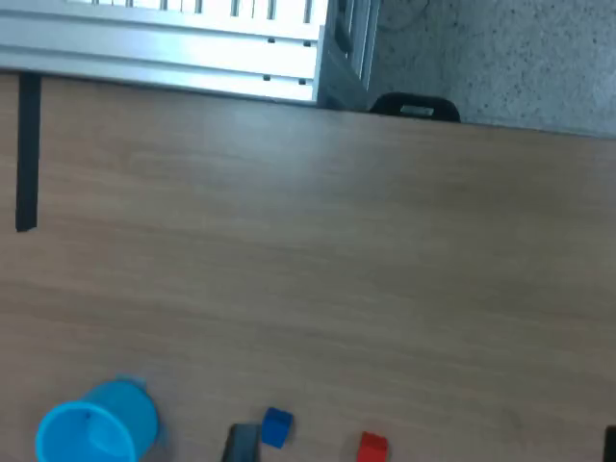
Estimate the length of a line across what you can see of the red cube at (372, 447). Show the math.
Actual span ≈ 2.6 cm
Endpoints: (360, 447), (387, 447)
Apparent span = 387 - 360 = 27 px
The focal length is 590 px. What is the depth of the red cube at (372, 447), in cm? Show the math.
Depth = focal length × actual span / apparent span = 590 × 2.6 / 27 = 56.8 cm
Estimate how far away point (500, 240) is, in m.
0.53
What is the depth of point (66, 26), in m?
0.50
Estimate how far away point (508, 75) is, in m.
1.17
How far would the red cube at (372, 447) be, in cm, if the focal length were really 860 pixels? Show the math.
Depth = focal length × actual span / apparent span = 860 × 2.6 / 27 = 82.8 cm
